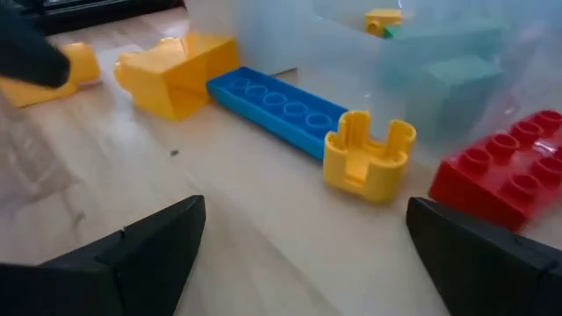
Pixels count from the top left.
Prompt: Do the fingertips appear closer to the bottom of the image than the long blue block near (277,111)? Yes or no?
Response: yes

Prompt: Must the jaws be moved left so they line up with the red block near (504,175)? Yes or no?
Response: no

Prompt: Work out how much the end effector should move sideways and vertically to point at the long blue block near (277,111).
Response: 1.3 centimetres left, 2.7 centimetres up

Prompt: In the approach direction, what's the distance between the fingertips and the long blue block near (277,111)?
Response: roughly 5.1 centimetres

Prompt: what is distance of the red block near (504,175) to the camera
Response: roughly 9.7 centimetres

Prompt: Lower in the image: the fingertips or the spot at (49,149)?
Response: the fingertips

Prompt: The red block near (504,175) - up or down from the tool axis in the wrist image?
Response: up

